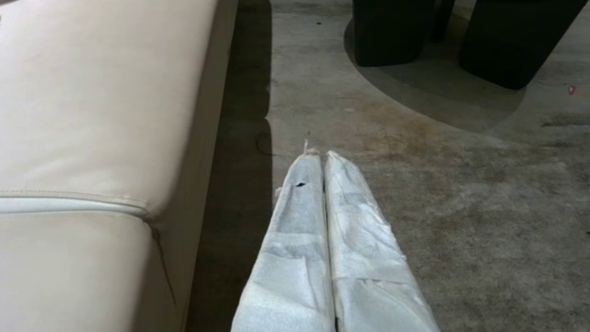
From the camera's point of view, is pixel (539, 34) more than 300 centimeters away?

No

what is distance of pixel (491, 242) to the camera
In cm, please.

Approximately 95.7 centimeters

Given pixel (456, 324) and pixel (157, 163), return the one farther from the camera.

Pixel (456, 324)

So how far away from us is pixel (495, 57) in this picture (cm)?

Approximately 141.1 centimeters

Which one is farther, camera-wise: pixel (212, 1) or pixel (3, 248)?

Pixel (212, 1)

